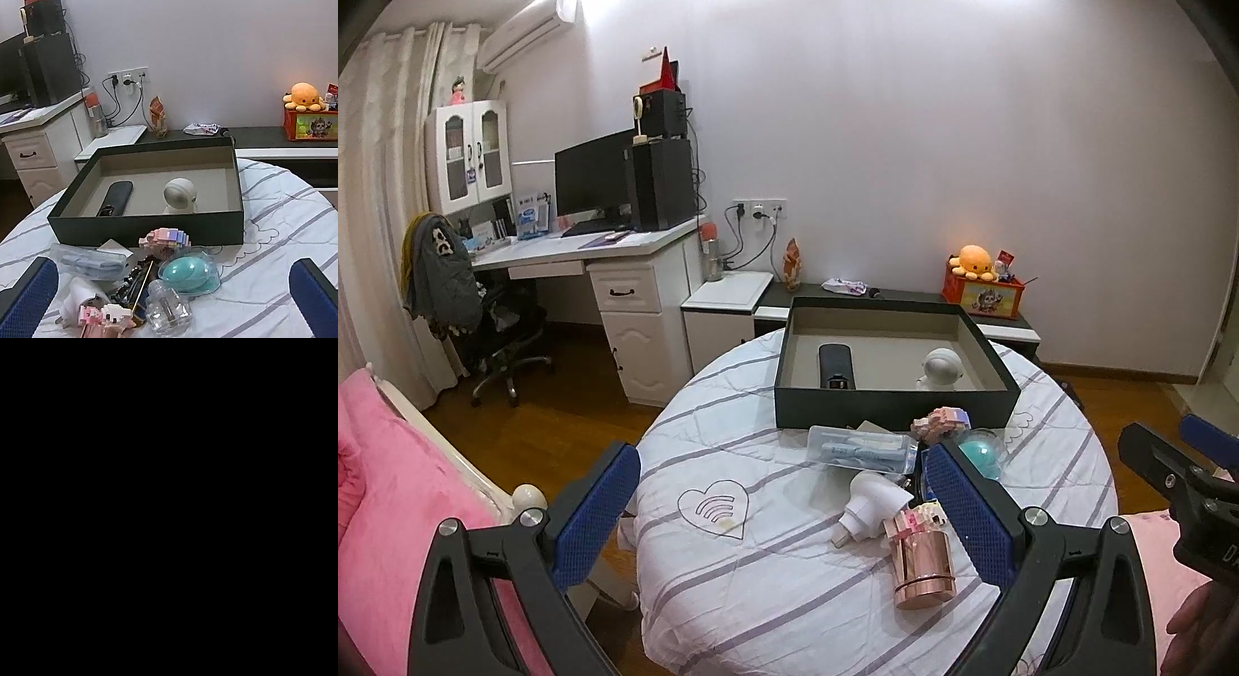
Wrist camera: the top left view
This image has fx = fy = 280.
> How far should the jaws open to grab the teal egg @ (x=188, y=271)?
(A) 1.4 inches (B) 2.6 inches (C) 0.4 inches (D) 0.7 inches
(B)
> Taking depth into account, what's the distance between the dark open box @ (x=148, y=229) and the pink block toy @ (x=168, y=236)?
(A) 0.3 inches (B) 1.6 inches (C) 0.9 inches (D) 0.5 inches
(B)
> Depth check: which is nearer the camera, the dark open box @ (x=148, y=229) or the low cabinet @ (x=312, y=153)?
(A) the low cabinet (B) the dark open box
(B)
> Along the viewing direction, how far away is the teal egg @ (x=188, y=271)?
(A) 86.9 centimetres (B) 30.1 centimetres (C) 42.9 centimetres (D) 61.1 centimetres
(B)
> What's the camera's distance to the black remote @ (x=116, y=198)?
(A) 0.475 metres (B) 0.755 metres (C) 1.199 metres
(A)
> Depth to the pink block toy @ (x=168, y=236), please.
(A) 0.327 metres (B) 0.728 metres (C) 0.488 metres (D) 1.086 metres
(A)
